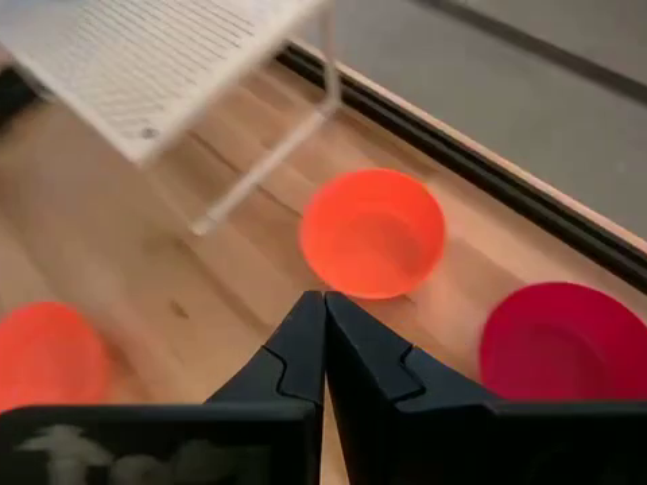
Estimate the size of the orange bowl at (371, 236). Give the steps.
True span ≈ 11.9 cm
Opposite edges: (299, 233), (444, 233)
Span in the image = 444 − 299 = 145 px
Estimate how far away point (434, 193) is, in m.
0.42
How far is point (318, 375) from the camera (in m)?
0.07
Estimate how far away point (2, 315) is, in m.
0.44
